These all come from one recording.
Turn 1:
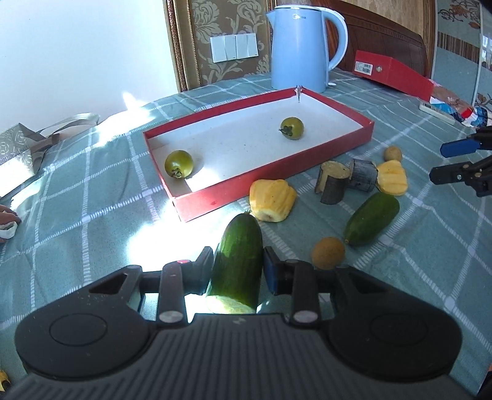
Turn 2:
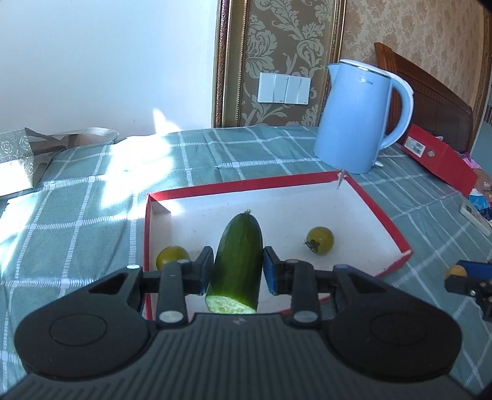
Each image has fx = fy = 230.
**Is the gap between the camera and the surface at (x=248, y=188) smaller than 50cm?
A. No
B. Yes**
B

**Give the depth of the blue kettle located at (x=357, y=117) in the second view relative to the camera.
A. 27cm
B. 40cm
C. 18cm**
B

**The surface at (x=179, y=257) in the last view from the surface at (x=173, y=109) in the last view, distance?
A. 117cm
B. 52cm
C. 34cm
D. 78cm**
B

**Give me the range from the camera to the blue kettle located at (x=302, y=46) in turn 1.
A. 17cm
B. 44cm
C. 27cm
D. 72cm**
B

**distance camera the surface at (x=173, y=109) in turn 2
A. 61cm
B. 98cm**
A

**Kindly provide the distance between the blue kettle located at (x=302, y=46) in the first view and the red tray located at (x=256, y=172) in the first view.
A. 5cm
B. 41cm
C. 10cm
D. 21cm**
B

